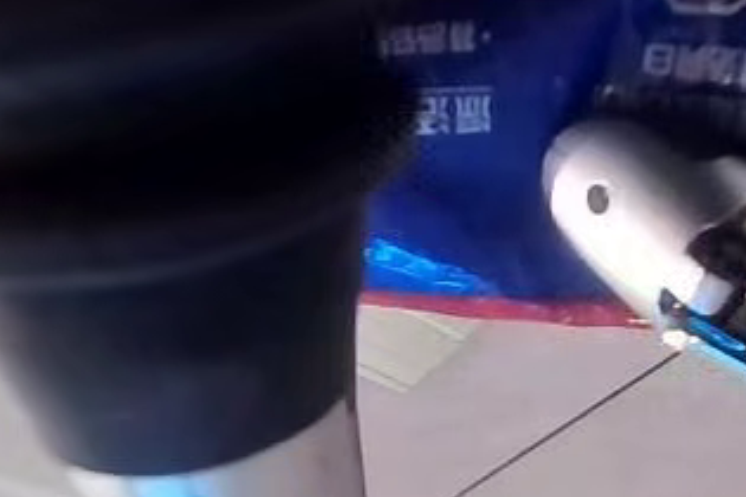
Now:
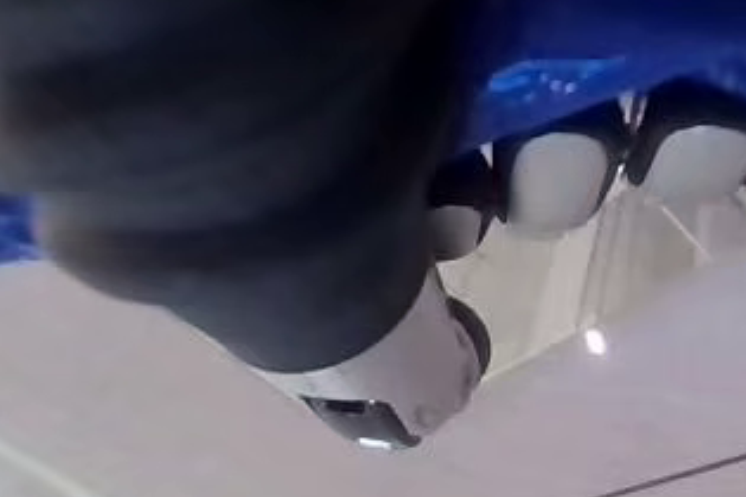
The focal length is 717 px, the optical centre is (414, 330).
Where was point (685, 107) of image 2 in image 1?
moved
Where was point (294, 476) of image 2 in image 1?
hidden
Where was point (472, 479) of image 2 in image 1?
[500, 407]
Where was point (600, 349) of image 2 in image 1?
hidden
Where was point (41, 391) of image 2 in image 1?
hidden
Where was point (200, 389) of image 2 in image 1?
hidden
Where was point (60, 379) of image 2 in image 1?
hidden
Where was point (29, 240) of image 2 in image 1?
on the gripper
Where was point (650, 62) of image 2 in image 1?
on the gripper
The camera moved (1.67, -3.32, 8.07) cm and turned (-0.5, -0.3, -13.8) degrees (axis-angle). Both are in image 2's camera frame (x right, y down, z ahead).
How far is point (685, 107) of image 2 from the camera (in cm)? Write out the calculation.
Match in image 1: it moved, so can't triangulate
Depth by eye ≈ 10.0 cm
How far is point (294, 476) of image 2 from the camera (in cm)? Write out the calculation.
Match in image 1: hidden, so can't triangulate
Depth by eye ≈ 58.6 cm
